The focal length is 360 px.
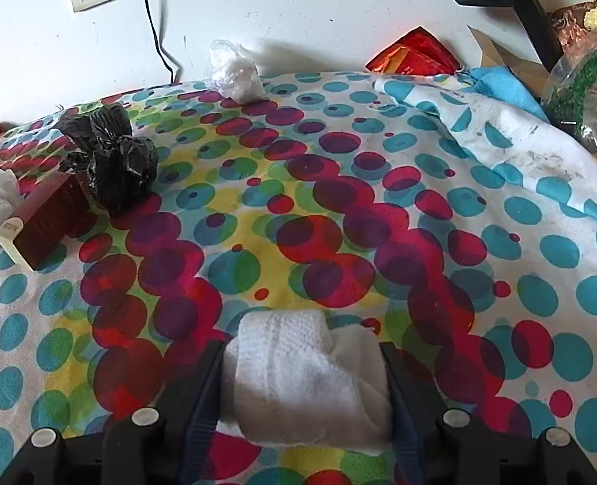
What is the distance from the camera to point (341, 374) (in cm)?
9.0

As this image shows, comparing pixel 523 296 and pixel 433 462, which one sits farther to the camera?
pixel 523 296

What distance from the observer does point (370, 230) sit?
17.8cm

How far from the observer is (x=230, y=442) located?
113mm

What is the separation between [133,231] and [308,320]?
0.453ft

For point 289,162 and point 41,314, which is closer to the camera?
point 41,314

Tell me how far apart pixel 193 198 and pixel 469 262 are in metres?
0.159

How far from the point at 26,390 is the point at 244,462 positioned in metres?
0.114

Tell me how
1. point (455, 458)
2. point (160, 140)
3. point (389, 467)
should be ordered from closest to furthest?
point (455, 458) → point (389, 467) → point (160, 140)

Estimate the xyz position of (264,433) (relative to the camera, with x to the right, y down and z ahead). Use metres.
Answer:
(-0.009, 0.052, 0.088)

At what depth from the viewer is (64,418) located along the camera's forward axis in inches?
4.63

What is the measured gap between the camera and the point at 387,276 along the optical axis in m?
0.155

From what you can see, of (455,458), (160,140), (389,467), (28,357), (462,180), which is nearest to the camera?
(455,458)

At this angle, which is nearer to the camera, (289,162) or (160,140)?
(289,162)

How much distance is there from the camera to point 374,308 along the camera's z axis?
0.476 feet

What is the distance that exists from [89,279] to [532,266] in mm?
234

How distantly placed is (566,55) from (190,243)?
1.175 ft

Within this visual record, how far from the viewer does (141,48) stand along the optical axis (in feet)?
1.044

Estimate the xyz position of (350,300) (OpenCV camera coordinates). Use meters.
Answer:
(0.022, 0.025, 0.150)

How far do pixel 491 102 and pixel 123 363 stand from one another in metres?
0.266

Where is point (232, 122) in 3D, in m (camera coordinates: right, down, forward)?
(-0.052, -0.096, 0.272)

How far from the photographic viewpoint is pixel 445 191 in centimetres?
19.5

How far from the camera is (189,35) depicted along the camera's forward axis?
0.312 metres
